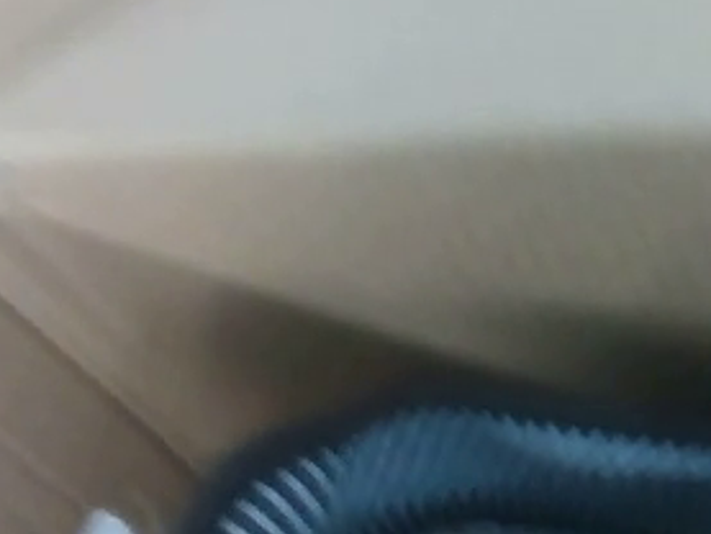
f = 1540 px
<question>Compute the depth of the spot at pixel column 424, row 291 in camera coordinates. Tell me briefly.</question>
<answer>Estimated at 0.234 meters.</answer>
<question>Is the spot at pixel column 655, row 65 at less than 0.12 meters from the camera?</question>
<answer>No.</answer>
<question>Which lies at the greater depth: the spot at pixel column 275, row 347 or the spot at pixel column 275, row 91? Tell me briefly.</question>
<answer>The spot at pixel column 275, row 347 is deeper.</answer>
<question>Depth of the spot at pixel column 530, row 188 from the viewer? Tell me briefly.</question>
<answer>Around 0.205 meters.</answer>
<question>How far is the spot at pixel column 275, row 91 to the spot at pixel column 530, row 188? Tell me briefly.</question>
<answer>About 0.041 meters apart.</answer>
